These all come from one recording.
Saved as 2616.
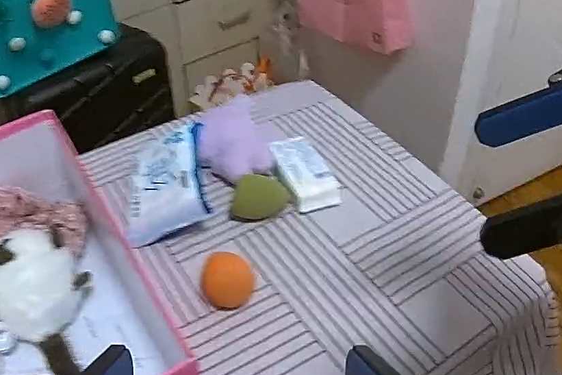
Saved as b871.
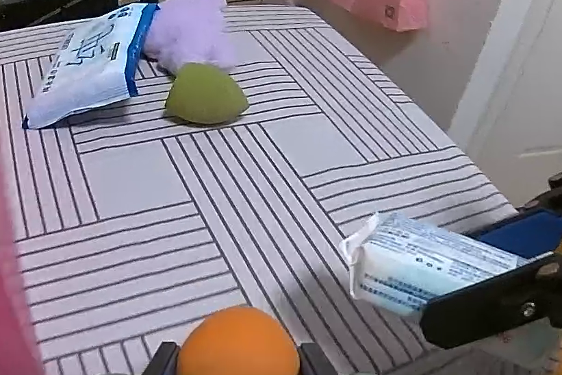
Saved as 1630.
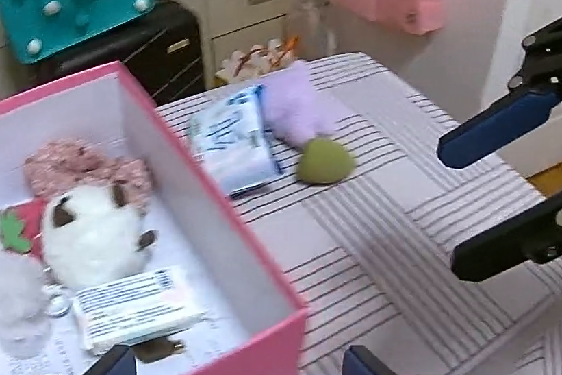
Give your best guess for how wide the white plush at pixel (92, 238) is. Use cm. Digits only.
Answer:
7.7
